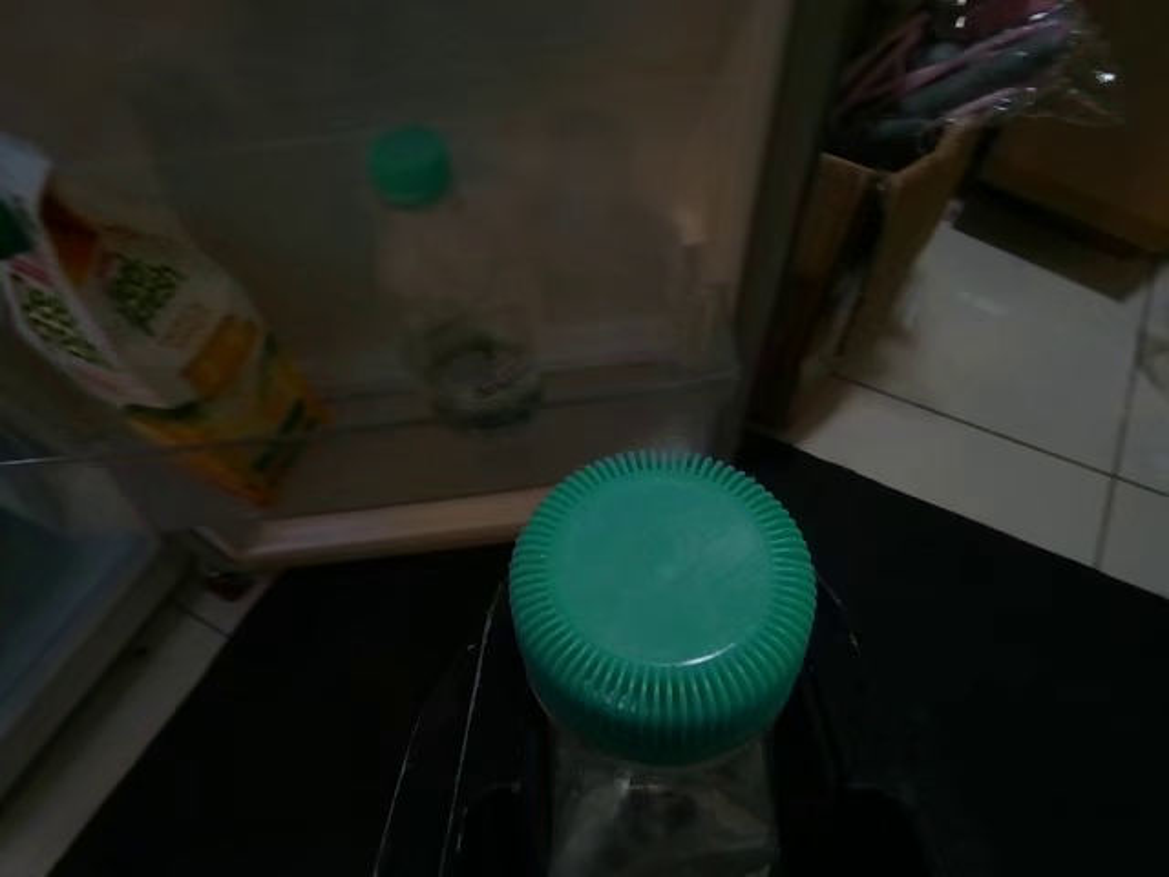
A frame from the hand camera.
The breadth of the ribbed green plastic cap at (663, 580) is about 2.9 centimetres.
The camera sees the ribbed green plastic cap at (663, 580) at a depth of 7.2 centimetres.
